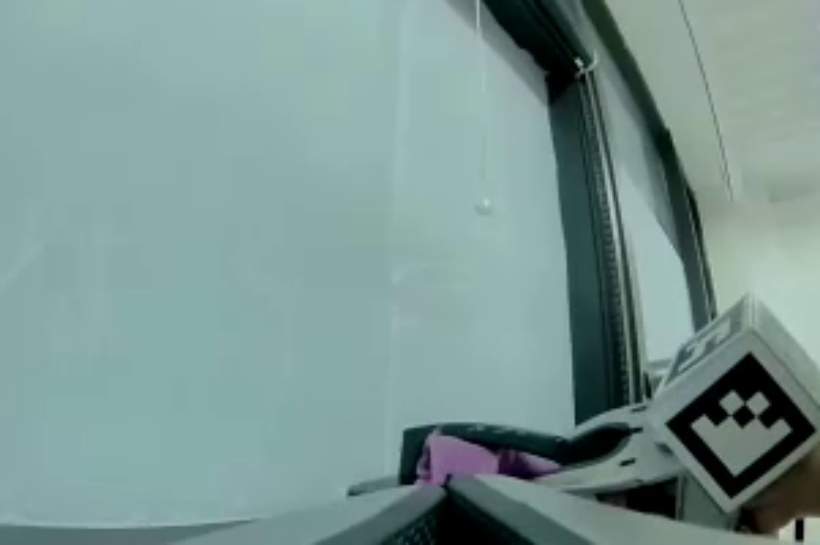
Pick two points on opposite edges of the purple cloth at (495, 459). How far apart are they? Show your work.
Real span ≈ 8.3 cm
Endpoints: (420, 459), (546, 459)
Apparent span = 546 − 420 = 126 px
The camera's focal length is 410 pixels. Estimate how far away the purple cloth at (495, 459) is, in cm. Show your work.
Depth = focal length × real span ÷ apparent span = 410 × 8.3 ÷ 126 = 27.0 cm
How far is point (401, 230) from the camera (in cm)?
37.2
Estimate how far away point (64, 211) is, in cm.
17.1
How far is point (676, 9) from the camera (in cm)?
140.7
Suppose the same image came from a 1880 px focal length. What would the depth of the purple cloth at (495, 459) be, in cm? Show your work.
Depth = focal length × real span ÷ apparent span = 1880 × 8.3 ÷ 126 = 123.8 cm
